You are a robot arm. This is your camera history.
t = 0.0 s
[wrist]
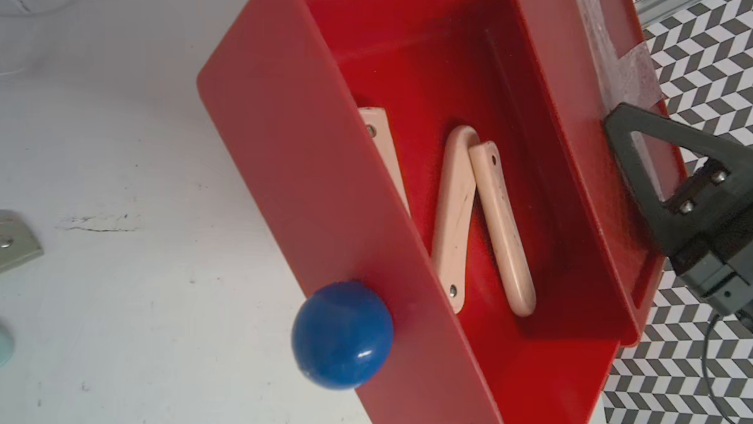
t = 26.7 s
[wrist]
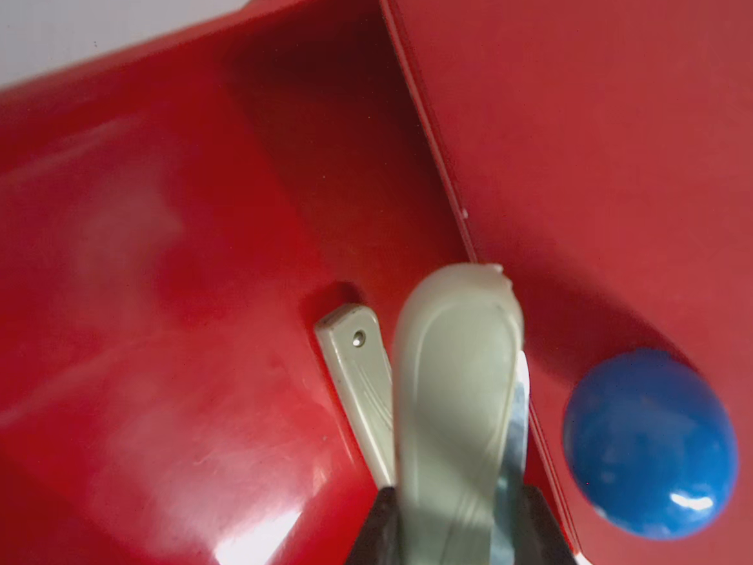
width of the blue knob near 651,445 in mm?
I'd say 31 millimeters.
